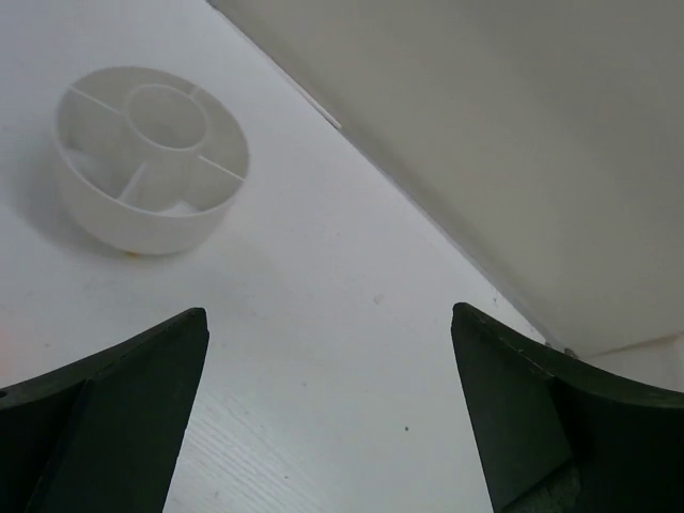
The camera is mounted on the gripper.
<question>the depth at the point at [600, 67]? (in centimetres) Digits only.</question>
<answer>44.1</answer>
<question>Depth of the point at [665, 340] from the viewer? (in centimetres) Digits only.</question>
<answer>59.7</answer>
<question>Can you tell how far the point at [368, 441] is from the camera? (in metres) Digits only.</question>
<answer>0.424</answer>
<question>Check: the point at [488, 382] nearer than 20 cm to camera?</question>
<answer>Yes.</answer>
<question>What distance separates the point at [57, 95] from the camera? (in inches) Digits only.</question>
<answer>15.9</answer>
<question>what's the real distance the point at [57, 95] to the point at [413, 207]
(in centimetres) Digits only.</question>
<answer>44.4</answer>
